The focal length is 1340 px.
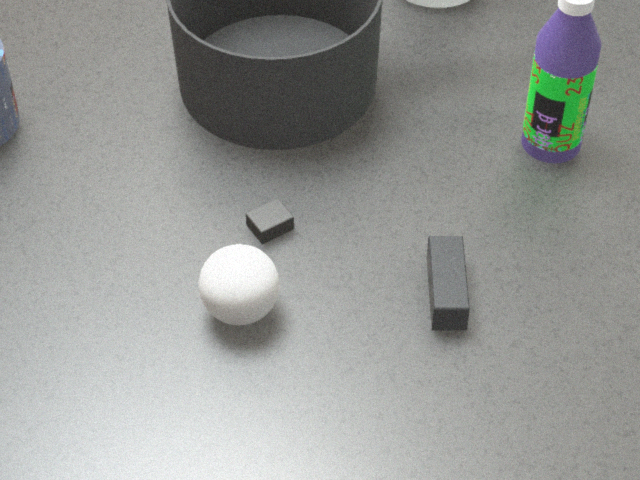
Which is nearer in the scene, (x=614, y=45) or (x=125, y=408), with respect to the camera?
(x=125, y=408)

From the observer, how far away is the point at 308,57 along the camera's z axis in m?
1.173

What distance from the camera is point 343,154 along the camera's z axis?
125.3cm

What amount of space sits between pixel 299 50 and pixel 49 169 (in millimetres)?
280

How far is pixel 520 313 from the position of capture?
3.707 ft

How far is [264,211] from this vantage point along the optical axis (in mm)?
1183

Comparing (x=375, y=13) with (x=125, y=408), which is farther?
(x=375, y=13)

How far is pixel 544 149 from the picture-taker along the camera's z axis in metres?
1.234

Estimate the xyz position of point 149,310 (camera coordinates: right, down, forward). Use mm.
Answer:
(-144, 60, 1133)

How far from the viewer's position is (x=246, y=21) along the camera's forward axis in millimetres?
1372

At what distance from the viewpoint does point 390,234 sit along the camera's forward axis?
1.188 metres

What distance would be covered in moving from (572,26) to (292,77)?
246 millimetres

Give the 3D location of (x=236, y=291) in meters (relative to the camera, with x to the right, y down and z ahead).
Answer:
(-0.067, 0.041, 1.075)

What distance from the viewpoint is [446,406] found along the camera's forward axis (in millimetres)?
1069

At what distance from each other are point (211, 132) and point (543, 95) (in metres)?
0.313

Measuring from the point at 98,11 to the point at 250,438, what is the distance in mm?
548
